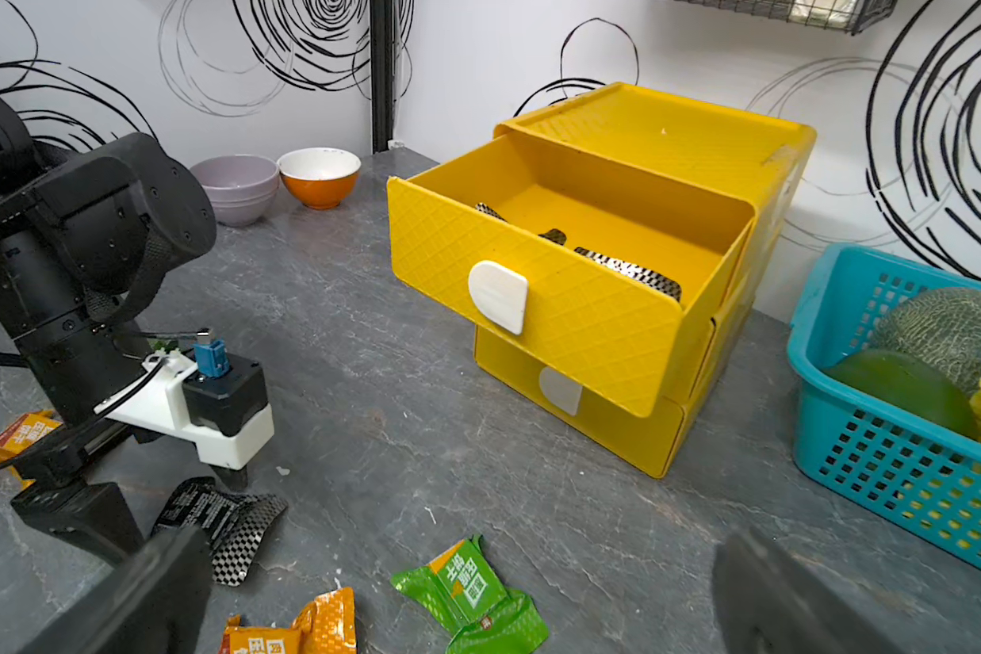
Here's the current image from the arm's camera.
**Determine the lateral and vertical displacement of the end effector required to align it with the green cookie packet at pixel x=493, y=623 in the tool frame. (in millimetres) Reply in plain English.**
For a straight-on approach to the green cookie packet at pixel x=493, y=623, shift the end effector 18 millimetres right and 235 millimetres down.

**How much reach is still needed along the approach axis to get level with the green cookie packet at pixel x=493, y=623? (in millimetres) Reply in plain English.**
To be level with the green cookie packet at pixel x=493, y=623, the gripper must still advance 126 millimetres.

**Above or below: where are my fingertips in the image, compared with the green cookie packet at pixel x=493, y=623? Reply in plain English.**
The fingertips appear above the green cookie packet at pixel x=493, y=623 in the image.

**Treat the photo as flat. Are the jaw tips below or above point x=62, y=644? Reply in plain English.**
In the photo, the jaw tips are above point x=62, y=644.

